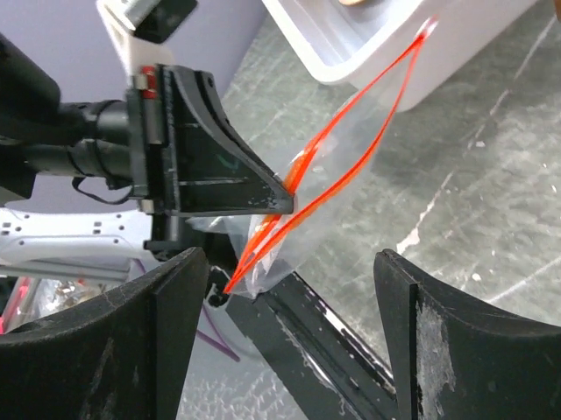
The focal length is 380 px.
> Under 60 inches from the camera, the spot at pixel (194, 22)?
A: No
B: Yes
B: Yes
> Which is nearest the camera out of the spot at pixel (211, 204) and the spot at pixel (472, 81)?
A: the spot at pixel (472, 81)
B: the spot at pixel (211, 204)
B: the spot at pixel (211, 204)
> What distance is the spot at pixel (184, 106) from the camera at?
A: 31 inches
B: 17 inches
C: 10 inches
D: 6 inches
C: 10 inches
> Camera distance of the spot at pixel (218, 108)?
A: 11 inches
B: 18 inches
A: 11 inches
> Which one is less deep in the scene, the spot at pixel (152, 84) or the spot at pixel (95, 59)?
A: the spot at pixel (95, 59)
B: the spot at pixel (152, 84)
B: the spot at pixel (152, 84)
